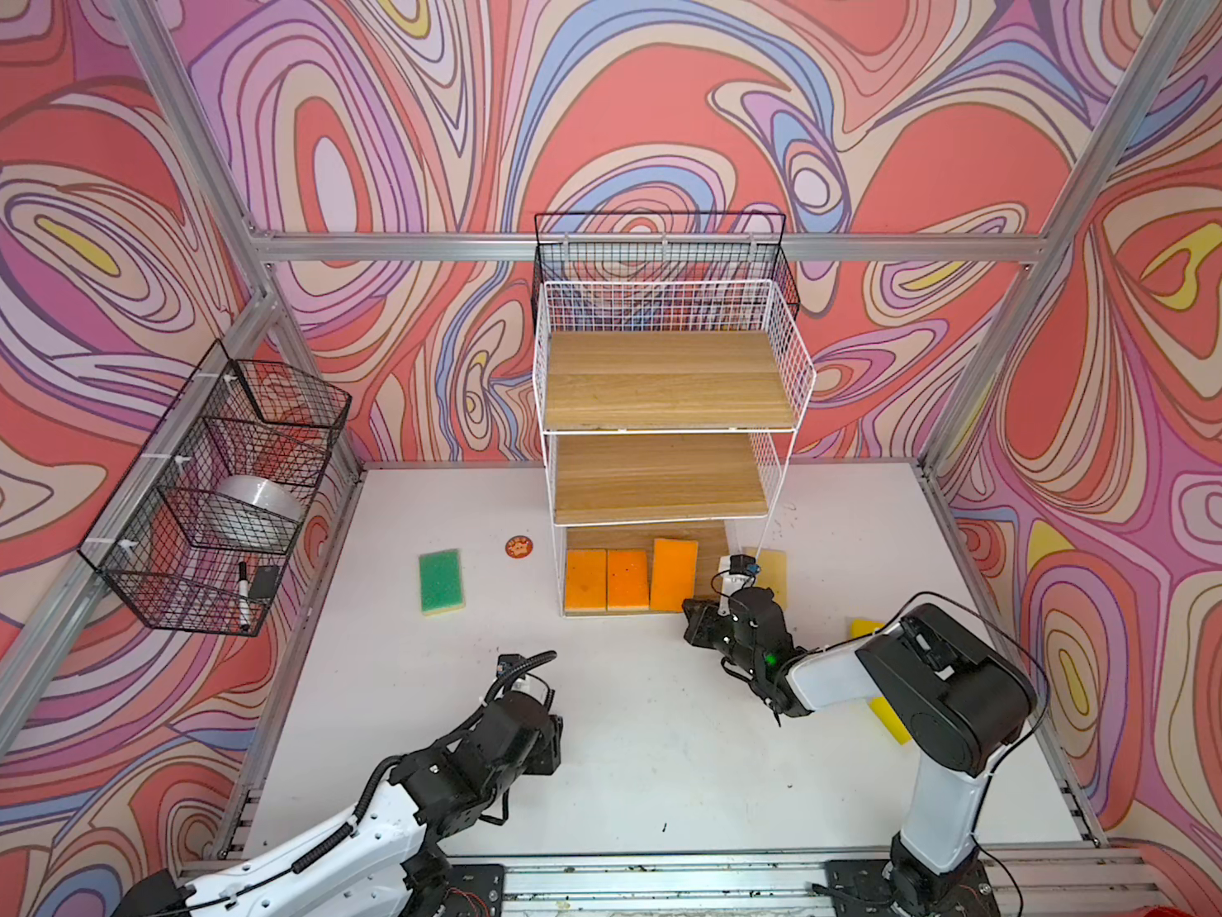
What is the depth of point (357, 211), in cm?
90.2
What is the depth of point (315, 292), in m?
0.984
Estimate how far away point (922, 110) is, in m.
0.821
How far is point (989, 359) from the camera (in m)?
1.085
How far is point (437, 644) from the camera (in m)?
0.972
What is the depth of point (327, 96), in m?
0.789
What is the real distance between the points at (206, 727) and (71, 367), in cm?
46.6
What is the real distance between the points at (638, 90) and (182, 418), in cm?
72.2
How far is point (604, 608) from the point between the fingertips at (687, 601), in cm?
13.5
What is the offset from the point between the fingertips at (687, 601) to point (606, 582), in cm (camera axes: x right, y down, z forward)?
-13.2, -2.7, 3.5
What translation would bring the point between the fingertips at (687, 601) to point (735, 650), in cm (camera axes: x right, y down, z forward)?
4.8, 4.7, -14.9
